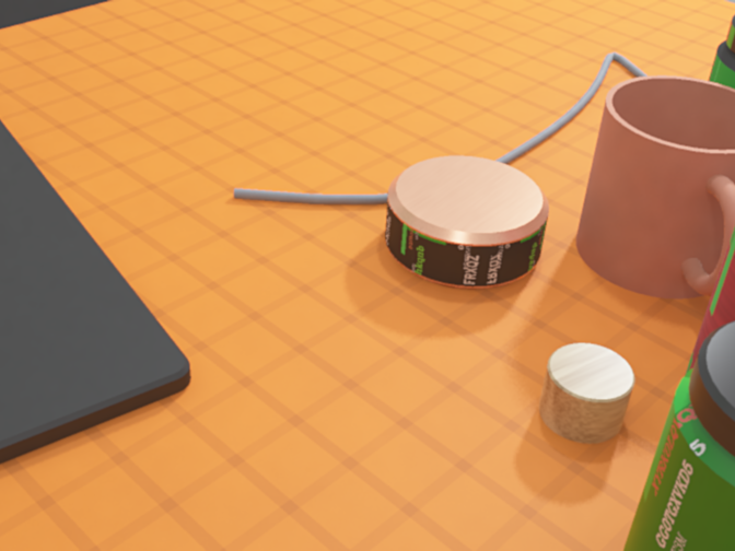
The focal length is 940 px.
> What's the camera depth reading for the mug at pixel column 668, row 186?
0.446 m
> Say the depth of the cylinder at pixel column 585, row 393.
0.384 m
> Is the spot at pixel column 345, row 271 less than 0.2 m away from where the picture was taken?
Nope
> What's the camera depth reading for the can at pixel column 466, row 222?
0.467 m
